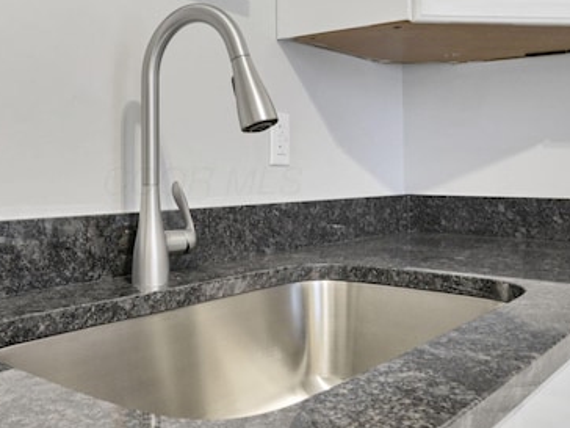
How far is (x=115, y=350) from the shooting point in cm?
84

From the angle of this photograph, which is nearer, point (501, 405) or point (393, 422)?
point (393, 422)

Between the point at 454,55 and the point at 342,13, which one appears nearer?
the point at 342,13

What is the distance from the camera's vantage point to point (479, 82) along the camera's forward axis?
1814 mm

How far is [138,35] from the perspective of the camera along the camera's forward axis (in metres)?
1.05

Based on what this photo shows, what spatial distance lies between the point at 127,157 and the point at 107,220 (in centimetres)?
12

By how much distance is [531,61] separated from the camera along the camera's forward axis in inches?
68.3

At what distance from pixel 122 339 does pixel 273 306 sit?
34 cm

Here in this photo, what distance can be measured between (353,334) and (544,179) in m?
0.84

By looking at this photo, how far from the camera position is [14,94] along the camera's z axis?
2.83 ft

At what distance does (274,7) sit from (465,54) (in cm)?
56

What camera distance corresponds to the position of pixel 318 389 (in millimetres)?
1148

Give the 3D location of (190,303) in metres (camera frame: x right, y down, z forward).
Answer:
(-0.15, 0.14, 0.96)

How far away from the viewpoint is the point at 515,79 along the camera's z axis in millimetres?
1760

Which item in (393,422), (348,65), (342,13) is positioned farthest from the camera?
(348,65)

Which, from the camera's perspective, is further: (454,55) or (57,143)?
(454,55)

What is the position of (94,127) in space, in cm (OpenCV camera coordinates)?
(-31, -14, 98)

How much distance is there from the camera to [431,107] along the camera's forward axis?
189 centimetres

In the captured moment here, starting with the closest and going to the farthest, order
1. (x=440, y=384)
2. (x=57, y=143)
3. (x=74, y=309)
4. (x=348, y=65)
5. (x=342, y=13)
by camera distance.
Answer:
(x=440, y=384)
(x=74, y=309)
(x=57, y=143)
(x=342, y=13)
(x=348, y=65)

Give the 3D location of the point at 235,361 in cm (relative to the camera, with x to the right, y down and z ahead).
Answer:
(-8, 24, 103)

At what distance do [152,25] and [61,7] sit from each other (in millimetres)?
193

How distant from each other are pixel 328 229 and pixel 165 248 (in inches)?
26.4

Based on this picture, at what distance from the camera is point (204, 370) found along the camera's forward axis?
0.97m
